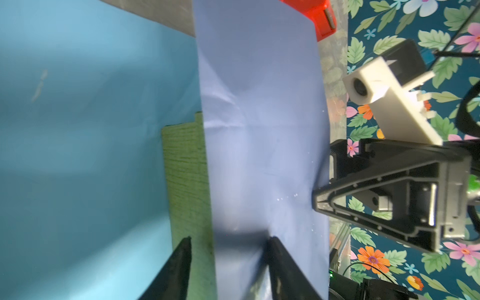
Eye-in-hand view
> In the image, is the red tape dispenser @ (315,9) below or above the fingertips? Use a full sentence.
The red tape dispenser @ (315,9) appears above the fingertips in the image.
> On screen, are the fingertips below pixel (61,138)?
Yes.
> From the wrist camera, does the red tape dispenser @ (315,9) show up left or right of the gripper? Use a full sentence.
Horizontally, the red tape dispenser @ (315,9) is offset from the gripper to the right.
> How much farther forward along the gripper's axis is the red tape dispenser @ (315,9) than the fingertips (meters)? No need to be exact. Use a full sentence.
Moving straight along its axis, the tool tip reaches the level of the red tape dispenser @ (315,9) after 0.16 m.
